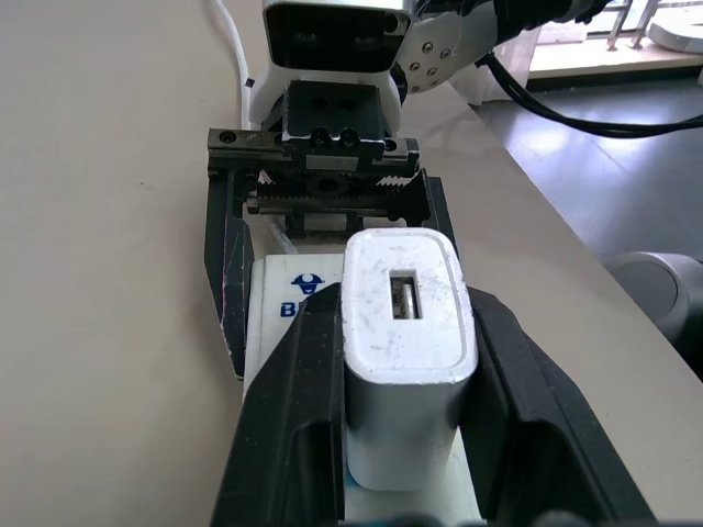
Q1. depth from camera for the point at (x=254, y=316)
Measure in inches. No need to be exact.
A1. 5 inches

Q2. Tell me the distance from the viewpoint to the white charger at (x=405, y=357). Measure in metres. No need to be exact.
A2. 0.07 metres

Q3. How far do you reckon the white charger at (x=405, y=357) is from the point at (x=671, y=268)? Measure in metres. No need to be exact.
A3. 0.37 metres

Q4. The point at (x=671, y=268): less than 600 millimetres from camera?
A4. yes

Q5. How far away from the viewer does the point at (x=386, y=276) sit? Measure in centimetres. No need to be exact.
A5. 8 centimetres

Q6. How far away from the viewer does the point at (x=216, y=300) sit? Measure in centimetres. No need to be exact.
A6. 14 centimetres

